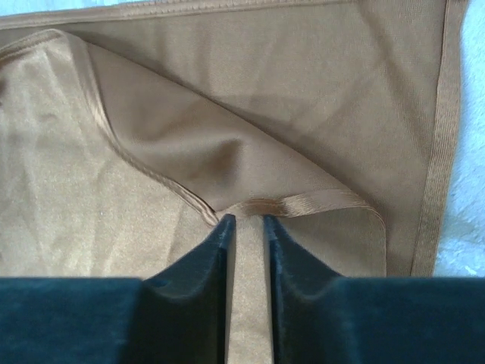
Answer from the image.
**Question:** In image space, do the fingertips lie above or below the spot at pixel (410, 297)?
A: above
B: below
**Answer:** A

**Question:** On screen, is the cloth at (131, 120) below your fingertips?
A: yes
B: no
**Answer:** B

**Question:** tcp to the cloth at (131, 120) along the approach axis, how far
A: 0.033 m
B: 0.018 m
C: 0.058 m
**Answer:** C

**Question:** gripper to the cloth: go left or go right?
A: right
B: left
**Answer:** B

